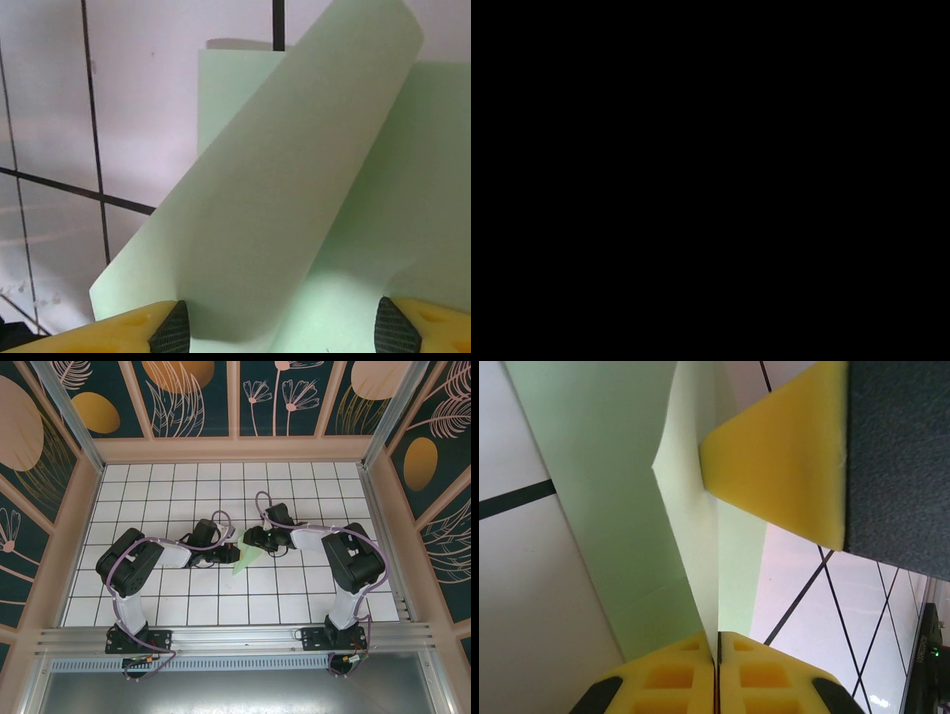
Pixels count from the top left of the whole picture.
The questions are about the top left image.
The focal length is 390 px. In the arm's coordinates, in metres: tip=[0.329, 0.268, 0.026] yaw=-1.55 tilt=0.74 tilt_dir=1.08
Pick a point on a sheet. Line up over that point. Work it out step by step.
Sheet: at (354, 221)
Going straight down, the gripper lands at: (318, 296)
Offset right in the picture ~ 0.011 m
Offset up in the picture ~ 0.023 m
Picture right, in the arm's axes = (cos(yaw), sin(yaw)) = (cos(-1.55), sin(-1.55)) = (0.021, -1.000)
Picture up, in the arm's axes = (-sin(yaw), cos(yaw)) = (1.000, 0.021)
Move = offset right * picture right + offset up * picture up = 0.011 * (0.021, -1.000) + 0.023 * (1.000, 0.021) = (0.023, -0.011) m
Goal = tip + move = (0.329, 0.268) + (0.023, -0.011) = (0.352, 0.257) m
Distance to move = sqrt(0.023**2 + (-0.011)**2) = 0.025 m
Lined up before moving (within 0.02 m)? 0.025 >= 0.02, so no
